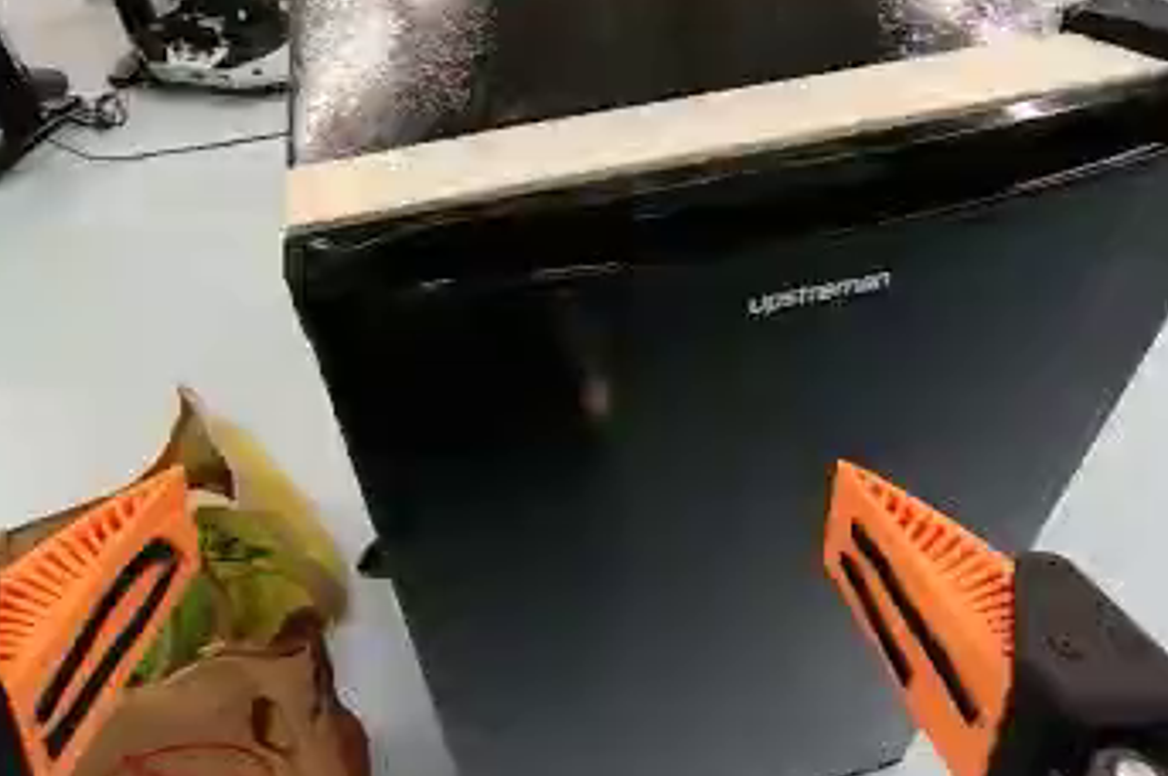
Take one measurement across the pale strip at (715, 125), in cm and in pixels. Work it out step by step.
True size ≈ 40.9 cm
Edges: (287, 202), (1132, 51)
Apparent size = √((1132 − 287)² + (202 − 51)²) = 858 px
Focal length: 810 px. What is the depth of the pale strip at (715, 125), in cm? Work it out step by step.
Distance from the camera = focal length × true size ÷ apparent size = 810 × 40.9 ÷ 858 = 38.6 cm
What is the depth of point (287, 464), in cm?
123.2
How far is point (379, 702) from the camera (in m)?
0.957
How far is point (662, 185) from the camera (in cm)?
33.7
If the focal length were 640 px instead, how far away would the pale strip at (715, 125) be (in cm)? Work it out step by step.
Distance from the camera = focal length × true size ÷ apparent size = 640 × 40.9 ÷ 858 = 30.5 cm
